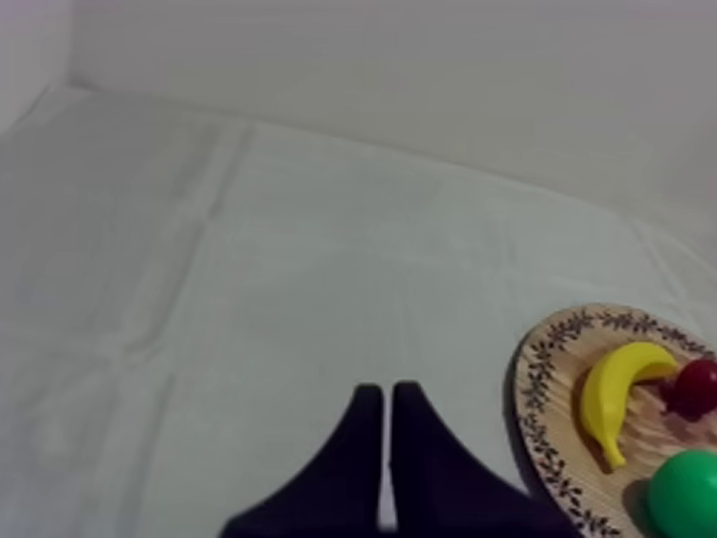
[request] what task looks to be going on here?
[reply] Probably picking or placing toy fruit
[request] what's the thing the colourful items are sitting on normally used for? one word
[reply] Serving
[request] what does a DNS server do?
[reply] Translates domain names into IP addresses
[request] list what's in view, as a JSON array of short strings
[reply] ["gripper fingers", "round plate with leafy border", "yellow banana", "dark red round object", "green round object", "pale cloth"]
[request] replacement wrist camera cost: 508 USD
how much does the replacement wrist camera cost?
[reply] The replacement wrist camera costs 508 USD.
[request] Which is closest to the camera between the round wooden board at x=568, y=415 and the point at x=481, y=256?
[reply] Should be the round wooden board at x=568, y=415.
